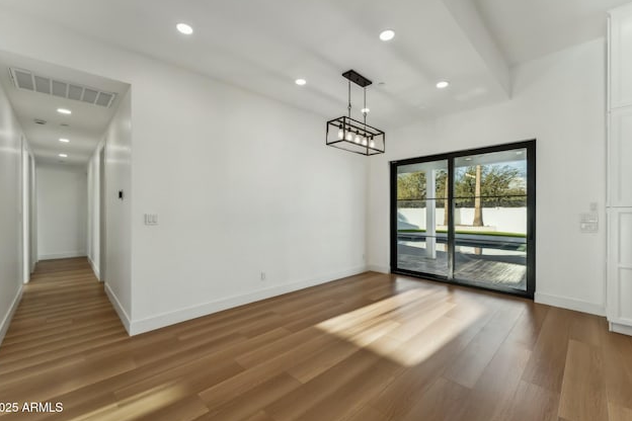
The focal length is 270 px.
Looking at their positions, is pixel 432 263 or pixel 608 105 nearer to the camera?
pixel 608 105

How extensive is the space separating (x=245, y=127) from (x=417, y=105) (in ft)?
9.45

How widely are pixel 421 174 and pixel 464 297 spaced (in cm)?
245

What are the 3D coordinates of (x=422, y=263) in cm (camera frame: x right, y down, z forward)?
(229, 114, 577)

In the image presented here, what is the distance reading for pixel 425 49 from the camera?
2.96 metres

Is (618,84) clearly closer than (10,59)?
No

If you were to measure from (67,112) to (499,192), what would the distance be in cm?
674

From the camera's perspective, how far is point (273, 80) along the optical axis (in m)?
3.63

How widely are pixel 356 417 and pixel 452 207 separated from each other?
416cm

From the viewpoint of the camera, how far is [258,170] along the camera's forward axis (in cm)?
407

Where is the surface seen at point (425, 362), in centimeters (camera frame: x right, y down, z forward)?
(97, 135, 239)

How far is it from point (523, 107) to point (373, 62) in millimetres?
2630

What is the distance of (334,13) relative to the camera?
2.45 metres

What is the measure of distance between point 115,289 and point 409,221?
5.28 meters

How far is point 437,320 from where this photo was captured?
3328 millimetres

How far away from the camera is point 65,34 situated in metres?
2.58

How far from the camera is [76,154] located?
21.2 feet

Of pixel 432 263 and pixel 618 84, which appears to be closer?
pixel 618 84

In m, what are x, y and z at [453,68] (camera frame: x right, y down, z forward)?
(1.70, -1.77, 3.35)

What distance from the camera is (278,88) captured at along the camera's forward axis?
3.88m

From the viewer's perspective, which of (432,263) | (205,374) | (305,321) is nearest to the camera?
(205,374)

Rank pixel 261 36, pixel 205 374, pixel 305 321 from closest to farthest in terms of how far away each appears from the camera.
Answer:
pixel 205 374 → pixel 261 36 → pixel 305 321

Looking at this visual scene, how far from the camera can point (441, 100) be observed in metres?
4.35
